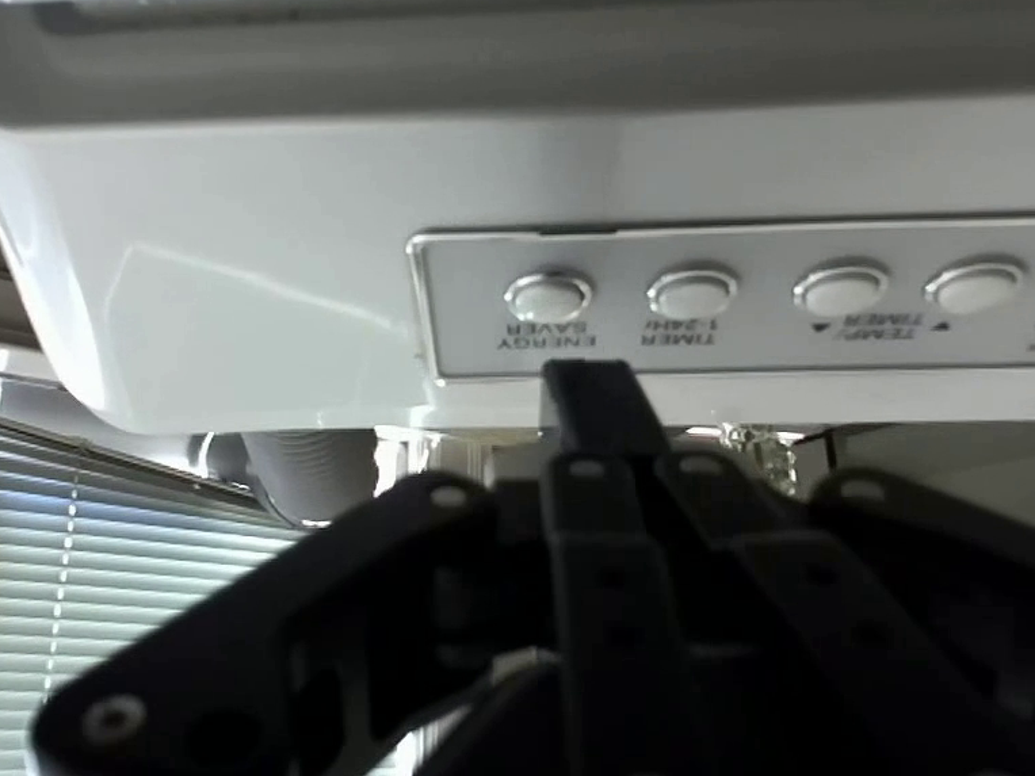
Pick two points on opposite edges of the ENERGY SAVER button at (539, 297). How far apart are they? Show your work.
Actual span ≈ 1.6 cm
Opposite edges: (504, 297), (589, 297)
Span in the image = 589 - 504 = 85 px
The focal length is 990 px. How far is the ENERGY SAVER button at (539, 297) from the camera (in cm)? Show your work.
Distance = focal length × actual span / span in the image = 990 × 1.6 / 85 = 18.6 cm
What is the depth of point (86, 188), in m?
0.17
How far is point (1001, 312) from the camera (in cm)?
18.3
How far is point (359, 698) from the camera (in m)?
0.11
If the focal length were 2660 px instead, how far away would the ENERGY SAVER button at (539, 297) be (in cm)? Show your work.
Distance = focal length × actual span / span in the image = 2660 × 1.6 / 85 = 50.1 cm
